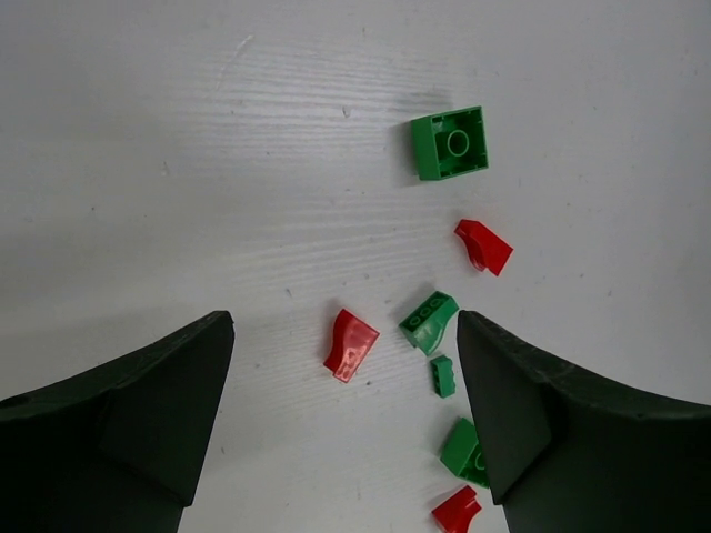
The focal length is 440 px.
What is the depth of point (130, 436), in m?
0.086
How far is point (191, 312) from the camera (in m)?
0.203
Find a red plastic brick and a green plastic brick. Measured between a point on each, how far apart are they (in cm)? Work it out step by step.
Red plastic brick: pixel (353, 338), depth ~ 22.5 cm
Green plastic brick: pixel (450, 143), depth ~ 22.5 cm
Gap across the image ~ 11.2 cm
Depth gap = 22.5 - 22.5 = 0.0 cm
Straight-line distance = sqrt(gap across the image**2 + depth gap**2) = sqrt(11.2**2 + 0.0**2) = 11.2 cm
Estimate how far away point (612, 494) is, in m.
0.063
